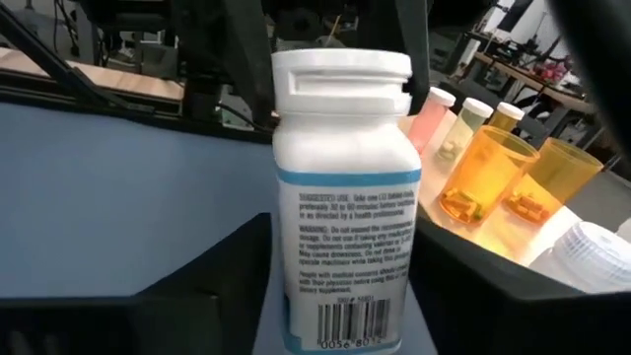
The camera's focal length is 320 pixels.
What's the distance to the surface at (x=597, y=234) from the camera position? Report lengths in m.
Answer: ~0.150 metres
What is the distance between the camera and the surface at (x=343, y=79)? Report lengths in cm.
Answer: ~7.4 centimetres
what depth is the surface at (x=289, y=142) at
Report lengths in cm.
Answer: ~7.8 centimetres
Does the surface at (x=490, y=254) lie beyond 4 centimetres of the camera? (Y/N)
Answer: Y
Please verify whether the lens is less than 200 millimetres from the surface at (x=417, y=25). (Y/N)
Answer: Y
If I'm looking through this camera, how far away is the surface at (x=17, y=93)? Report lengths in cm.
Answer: ~41.2 centimetres
